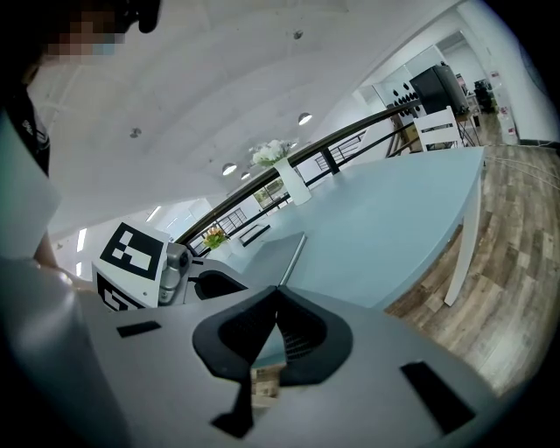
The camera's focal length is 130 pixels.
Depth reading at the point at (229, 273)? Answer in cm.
17.6

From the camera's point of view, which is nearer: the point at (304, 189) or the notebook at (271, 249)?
notebook at (271, 249)

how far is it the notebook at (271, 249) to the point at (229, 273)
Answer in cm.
17.6

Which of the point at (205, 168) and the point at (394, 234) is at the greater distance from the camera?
point at (205, 168)

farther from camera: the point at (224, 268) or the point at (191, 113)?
point at (191, 113)

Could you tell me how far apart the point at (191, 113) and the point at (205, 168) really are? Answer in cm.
218.0

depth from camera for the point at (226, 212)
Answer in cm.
97.7

